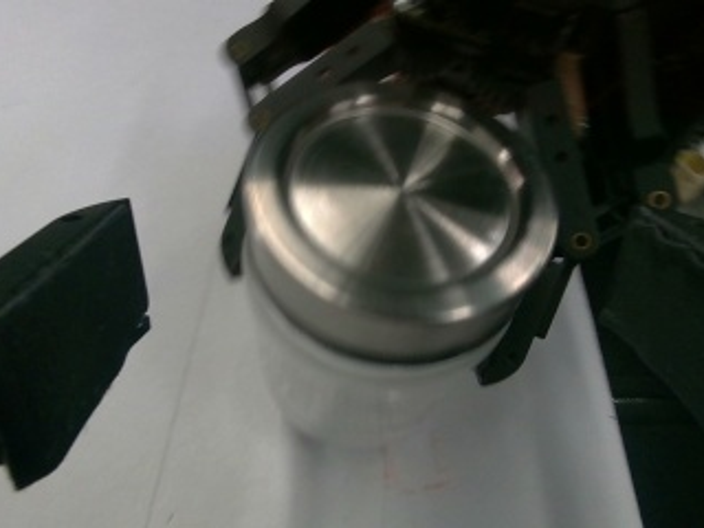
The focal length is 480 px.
**Tell me the distance from the camera to the lid @ (399, 207).
A: 10.4 centimetres B: 19.9 centimetres C: 71.9 centimetres D: 37.8 centimetres**
A

**Find the distance between the surface at (317, 221) and the camera.
A: 10.0 centimetres B: 2.1 centimetres C: 4.6 centimetres**
A

**Does the surface at (31, 265) or the surface at (216, 45) sit farther from the camera?
A: the surface at (216, 45) B: the surface at (31, 265)**
A

